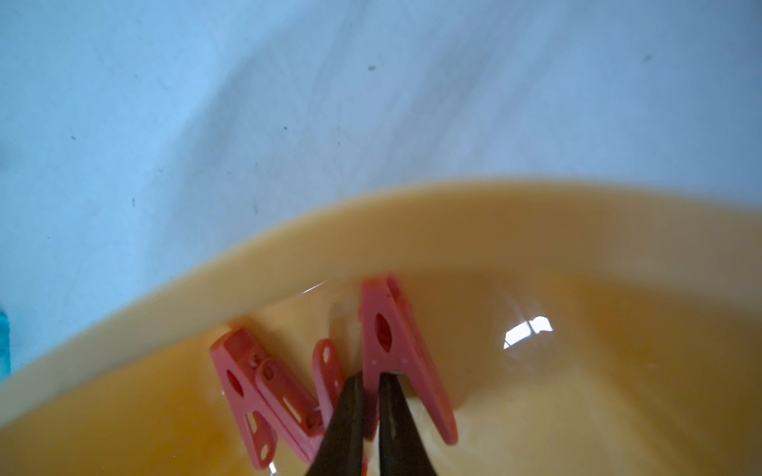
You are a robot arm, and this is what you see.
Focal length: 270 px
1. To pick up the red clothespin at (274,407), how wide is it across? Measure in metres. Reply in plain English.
The physical width of the red clothespin at (274,407) comes out to 0.028 m.
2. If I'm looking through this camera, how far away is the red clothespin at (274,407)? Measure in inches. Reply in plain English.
The red clothespin at (274,407) is at a depth of 3.9 in.
